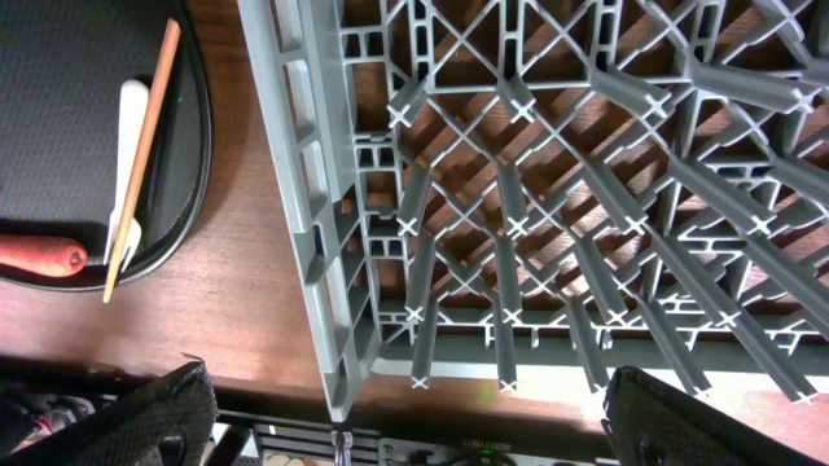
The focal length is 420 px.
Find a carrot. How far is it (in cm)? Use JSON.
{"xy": [49, 256], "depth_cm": 33.0}
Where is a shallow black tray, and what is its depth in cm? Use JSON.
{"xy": [79, 44], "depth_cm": 27.9}
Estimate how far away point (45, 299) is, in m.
0.404
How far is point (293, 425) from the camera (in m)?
0.424
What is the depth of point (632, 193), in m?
0.278
